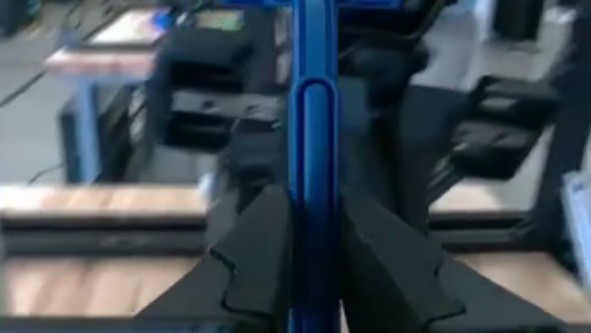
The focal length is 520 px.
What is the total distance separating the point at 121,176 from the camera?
2.158 m

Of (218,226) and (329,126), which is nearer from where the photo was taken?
(329,126)

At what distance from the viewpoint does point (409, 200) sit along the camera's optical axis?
0.216 meters

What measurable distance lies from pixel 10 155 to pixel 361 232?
3.231m

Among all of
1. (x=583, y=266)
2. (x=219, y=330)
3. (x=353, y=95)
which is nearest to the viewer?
(x=219, y=330)

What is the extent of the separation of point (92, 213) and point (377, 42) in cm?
54.5

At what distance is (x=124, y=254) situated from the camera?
62.4 centimetres

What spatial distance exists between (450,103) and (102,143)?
5.819ft

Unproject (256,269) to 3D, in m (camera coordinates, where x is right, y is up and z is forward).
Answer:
(-0.005, -0.014, 0.071)

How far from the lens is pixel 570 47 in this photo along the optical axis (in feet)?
1.933

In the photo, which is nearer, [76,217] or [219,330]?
[219,330]

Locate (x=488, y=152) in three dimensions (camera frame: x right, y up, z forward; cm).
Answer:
(9.6, 0.8, 26.6)

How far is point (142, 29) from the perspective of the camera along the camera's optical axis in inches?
77.27

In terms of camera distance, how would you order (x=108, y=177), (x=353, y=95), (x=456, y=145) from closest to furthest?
1. (x=353, y=95)
2. (x=456, y=145)
3. (x=108, y=177)

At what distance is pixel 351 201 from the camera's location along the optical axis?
0.099m

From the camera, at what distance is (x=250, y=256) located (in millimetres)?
75

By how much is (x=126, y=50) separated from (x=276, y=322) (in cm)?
177.2

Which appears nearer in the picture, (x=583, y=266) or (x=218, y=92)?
(x=218, y=92)

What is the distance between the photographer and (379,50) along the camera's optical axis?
0.250 metres

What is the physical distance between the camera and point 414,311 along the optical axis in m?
0.065

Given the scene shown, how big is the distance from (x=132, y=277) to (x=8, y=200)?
252 millimetres

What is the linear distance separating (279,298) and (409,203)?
149mm

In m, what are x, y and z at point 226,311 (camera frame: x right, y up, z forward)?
(-0.008, -0.017, 0.061)
